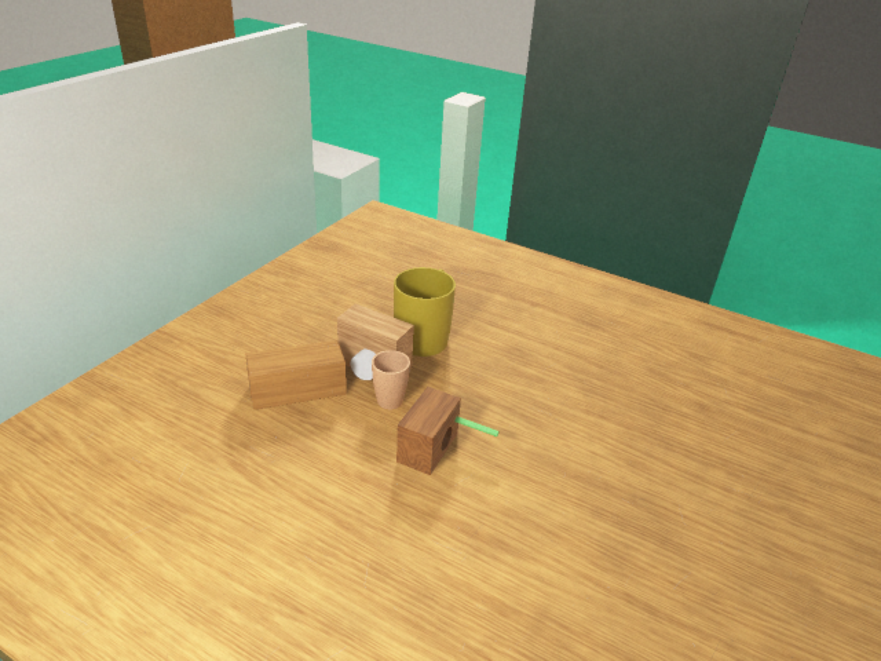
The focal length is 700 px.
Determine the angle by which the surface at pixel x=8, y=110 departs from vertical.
0°
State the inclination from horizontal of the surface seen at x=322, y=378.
90°
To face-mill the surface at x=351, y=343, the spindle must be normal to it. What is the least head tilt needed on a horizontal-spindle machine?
0°
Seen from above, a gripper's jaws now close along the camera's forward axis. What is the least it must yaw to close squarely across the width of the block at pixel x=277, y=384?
18°
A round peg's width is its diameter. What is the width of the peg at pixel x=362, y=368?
3.6 cm
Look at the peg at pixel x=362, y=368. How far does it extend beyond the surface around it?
1.8 cm
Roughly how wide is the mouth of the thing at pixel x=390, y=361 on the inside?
4.2 cm
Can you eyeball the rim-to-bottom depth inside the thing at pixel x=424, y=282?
8.9 cm
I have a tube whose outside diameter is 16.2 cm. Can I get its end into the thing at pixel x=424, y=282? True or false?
false
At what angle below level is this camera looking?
35°
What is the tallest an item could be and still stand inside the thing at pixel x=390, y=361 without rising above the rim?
6.0 cm
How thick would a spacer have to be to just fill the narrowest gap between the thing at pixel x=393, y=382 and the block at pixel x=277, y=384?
3.4 cm
